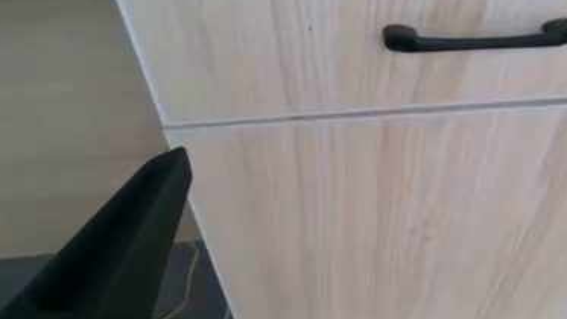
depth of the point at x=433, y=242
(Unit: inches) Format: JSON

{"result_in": 21}

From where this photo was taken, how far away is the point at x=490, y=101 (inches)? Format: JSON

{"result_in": 17}

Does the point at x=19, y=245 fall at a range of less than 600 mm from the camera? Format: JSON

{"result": false}

